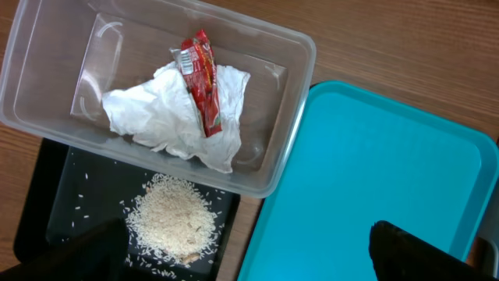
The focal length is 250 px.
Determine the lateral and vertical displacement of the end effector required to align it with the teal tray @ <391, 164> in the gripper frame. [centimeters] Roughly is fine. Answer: right: 21 cm; down: 12 cm
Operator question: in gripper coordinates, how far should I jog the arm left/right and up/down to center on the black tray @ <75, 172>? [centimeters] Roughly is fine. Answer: left: 26 cm; down: 13 cm
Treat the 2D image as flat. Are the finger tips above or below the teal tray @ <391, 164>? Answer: below
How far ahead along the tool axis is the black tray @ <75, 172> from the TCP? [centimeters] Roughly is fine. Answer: around 24 cm
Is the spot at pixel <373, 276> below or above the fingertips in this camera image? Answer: below
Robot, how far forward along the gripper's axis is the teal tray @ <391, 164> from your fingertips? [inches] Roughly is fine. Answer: around 10 in
